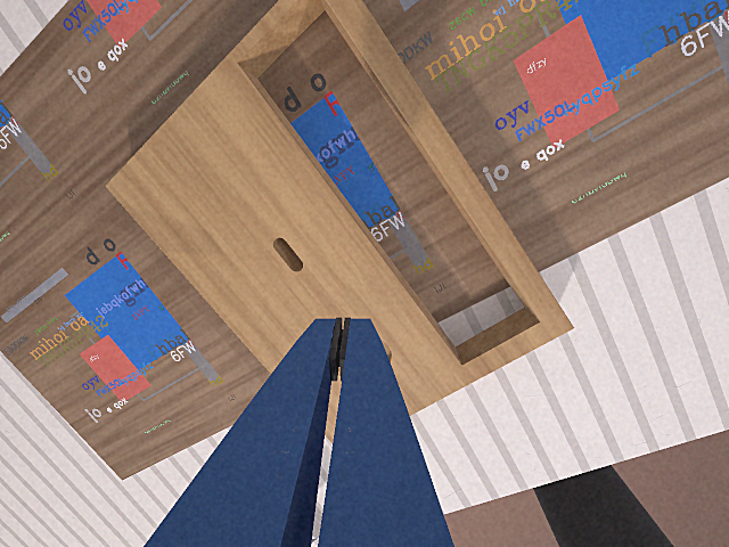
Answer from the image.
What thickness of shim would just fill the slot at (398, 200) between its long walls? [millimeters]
43
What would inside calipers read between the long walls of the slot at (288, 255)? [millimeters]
7
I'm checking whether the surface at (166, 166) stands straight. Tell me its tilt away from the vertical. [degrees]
90
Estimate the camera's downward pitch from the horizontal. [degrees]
73
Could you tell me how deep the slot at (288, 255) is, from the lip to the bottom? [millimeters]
12
